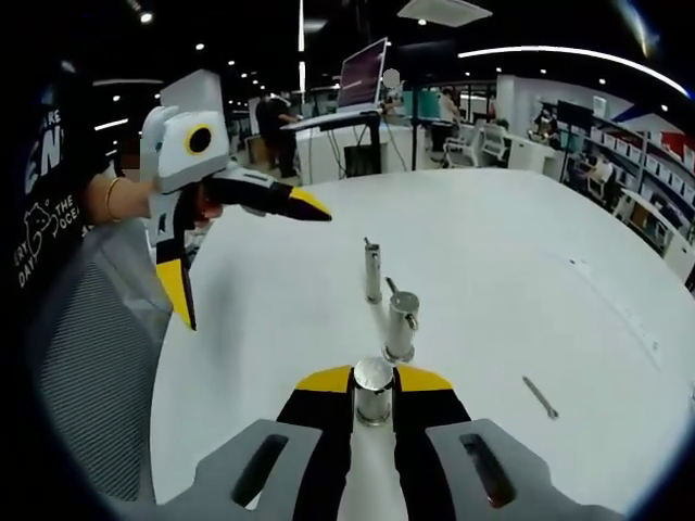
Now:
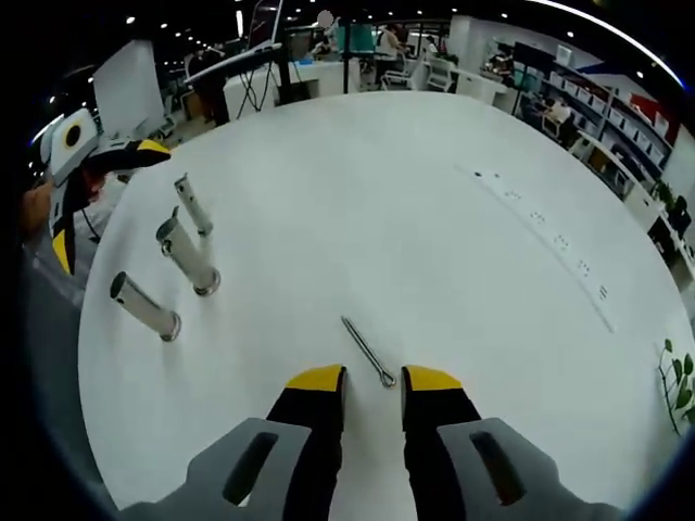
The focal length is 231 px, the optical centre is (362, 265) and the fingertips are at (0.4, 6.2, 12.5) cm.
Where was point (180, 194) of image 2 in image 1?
[369, 260]
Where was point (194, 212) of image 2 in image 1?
[374, 279]
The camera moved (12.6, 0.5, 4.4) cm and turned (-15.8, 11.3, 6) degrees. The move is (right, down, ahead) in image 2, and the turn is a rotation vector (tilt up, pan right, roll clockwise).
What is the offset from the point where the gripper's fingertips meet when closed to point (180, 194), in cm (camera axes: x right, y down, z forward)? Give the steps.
Match in image 1: (369, 260)
Lens distortion: too large to triangulate
Depth: about 14.7 cm
Right of the camera: about -15.8 cm
Down from the camera: about -6.1 cm
Offset = (right, down, depth) - fingertips = (-15.8, -6.1, 14.7) - (0.4, 6.2, 12.5) = (-16.2, -12.3, 2.2) cm
Between the fingers? no
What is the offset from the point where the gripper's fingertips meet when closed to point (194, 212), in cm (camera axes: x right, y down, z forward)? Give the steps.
Match in image 1: (374, 279)
Lens distortion: too large to triangulate
Depth: about 16.8 cm
Right of the camera: about -15.5 cm
Down from the camera: about -4.9 cm
Offset = (right, down, depth) - fingertips = (-15.5, -4.9, 16.8) - (0.4, 6.2, 12.5) = (-15.9, -11.1, 4.3) cm
Between the fingers? no
